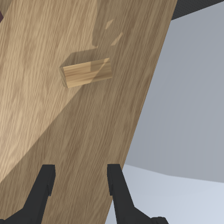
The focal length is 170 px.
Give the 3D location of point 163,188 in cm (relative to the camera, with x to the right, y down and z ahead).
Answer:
(14.2, 21.6, 50.8)

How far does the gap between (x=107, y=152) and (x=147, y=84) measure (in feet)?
0.553

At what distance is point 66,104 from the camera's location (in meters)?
0.303

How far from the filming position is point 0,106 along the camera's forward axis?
25.5 cm

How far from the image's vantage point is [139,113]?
1.245ft

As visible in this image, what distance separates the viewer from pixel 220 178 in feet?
1.293

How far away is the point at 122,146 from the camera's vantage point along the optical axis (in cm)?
37.9

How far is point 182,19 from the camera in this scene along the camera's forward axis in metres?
0.586

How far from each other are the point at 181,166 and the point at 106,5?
1.379 feet

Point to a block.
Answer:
(85, 72)

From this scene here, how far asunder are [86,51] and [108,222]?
2.222 feet

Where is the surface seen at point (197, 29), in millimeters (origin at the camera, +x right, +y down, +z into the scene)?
(244, -242, 529)

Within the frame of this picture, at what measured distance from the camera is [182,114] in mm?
508

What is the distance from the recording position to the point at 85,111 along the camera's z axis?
0.323 meters

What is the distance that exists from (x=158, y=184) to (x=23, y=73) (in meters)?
0.473
